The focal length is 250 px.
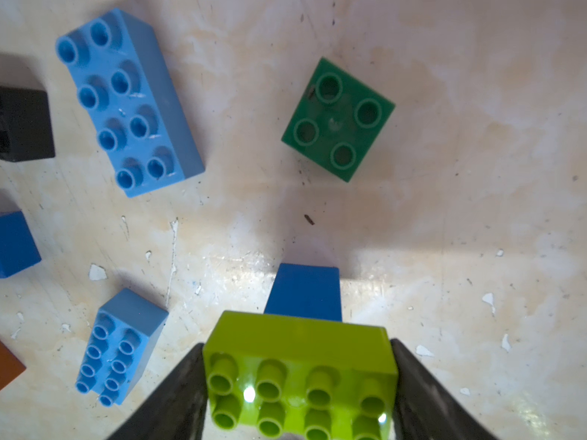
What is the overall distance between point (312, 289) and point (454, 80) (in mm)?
104

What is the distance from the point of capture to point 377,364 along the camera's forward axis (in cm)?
8.1

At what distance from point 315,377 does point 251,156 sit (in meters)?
0.091

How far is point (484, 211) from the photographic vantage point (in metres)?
0.115

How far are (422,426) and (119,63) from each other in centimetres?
15.6

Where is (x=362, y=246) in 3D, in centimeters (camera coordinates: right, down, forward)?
(3.5, 1.3, 12.8)

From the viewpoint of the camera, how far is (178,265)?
14.8 cm

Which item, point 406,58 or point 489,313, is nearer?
point 406,58

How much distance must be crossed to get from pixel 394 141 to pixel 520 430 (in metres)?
0.178

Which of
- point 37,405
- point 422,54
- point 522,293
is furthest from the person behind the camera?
point 37,405

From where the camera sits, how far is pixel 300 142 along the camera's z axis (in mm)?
94

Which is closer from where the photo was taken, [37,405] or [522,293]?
[522,293]

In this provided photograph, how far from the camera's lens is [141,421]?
0.064 metres

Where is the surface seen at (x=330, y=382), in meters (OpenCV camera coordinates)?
(0.012, 0.048, 0.081)

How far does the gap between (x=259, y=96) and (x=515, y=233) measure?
13.3 centimetres

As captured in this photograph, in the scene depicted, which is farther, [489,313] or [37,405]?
[37,405]

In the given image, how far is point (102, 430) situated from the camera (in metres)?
0.208

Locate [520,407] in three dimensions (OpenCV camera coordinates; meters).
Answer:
(0.131, 0.100, 0.145)

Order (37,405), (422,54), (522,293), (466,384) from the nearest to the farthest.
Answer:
(422,54) < (522,293) < (466,384) < (37,405)

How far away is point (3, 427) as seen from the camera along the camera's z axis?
0.227 meters

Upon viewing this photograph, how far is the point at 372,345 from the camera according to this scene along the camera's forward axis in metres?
0.087

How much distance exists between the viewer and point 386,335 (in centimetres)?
9.0

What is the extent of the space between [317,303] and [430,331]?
7.2 cm
